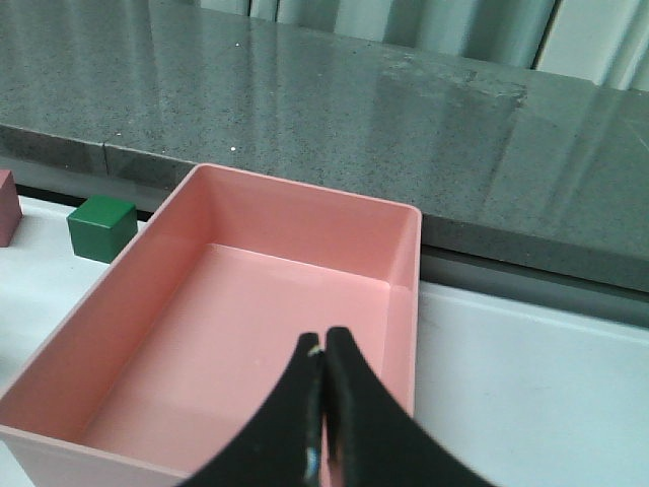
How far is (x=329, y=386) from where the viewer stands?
0.300 feet

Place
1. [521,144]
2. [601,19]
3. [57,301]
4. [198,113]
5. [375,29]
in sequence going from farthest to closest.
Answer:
[375,29], [601,19], [521,144], [198,113], [57,301]

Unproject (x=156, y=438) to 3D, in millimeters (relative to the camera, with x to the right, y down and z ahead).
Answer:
(-127, 152, 370)

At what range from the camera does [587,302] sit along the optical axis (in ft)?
1.762

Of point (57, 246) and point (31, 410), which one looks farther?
point (57, 246)

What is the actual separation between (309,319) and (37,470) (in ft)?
0.832

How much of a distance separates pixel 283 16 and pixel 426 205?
27.22 inches

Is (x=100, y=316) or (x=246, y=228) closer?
(x=100, y=316)

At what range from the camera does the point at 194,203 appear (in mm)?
503

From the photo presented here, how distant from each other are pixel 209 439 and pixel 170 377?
6.7cm

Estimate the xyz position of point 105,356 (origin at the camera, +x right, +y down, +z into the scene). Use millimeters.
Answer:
(-171, 95, 384)

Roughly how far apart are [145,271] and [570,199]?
45.8cm

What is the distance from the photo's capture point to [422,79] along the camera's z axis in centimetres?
85.4

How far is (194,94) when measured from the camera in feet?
2.204

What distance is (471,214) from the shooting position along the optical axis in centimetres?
51.3

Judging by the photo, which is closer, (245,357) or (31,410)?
(31,410)

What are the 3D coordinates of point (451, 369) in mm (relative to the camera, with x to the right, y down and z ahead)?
(115, 127, 463)

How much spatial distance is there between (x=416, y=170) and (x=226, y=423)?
1.126ft

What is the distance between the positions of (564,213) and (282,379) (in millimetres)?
521

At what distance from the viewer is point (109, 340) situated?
38.6 cm

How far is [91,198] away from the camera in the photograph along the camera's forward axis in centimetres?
53.0

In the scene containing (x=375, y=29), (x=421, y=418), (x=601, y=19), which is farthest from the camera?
(x=375, y=29)

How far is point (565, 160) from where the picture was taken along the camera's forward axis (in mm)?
652
